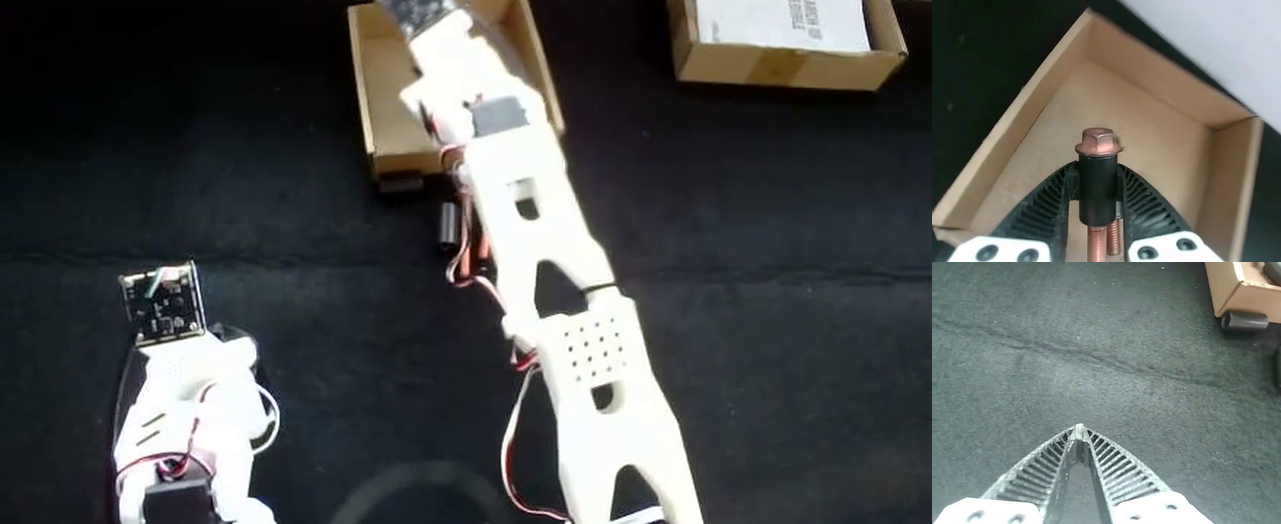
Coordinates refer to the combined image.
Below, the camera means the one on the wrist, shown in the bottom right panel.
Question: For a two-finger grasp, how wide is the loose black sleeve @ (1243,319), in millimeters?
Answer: ~17mm

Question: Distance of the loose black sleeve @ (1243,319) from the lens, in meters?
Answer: ~0.209m

